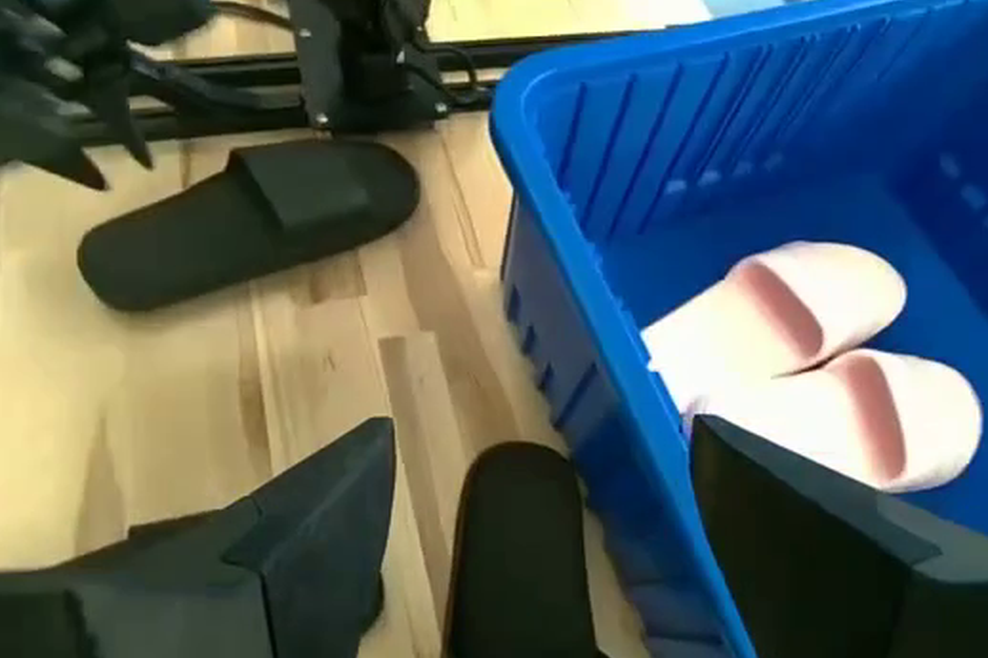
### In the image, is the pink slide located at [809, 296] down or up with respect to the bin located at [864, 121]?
down

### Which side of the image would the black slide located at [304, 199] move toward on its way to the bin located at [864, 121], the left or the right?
right

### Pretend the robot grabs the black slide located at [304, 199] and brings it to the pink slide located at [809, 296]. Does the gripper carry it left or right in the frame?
right

